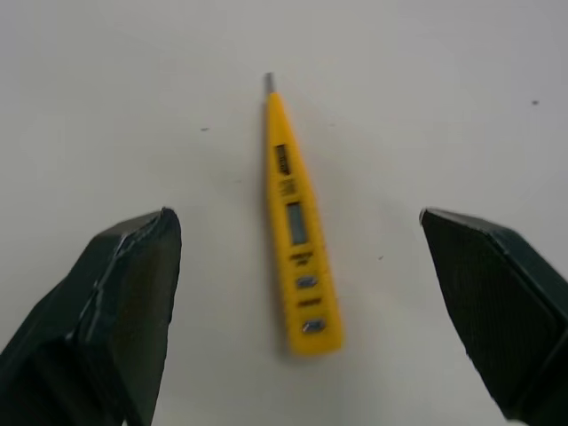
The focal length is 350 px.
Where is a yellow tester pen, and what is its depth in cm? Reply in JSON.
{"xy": [314, 332], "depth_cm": 11.4}
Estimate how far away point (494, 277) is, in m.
0.067
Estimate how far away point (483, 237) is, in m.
0.071
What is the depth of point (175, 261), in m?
0.092
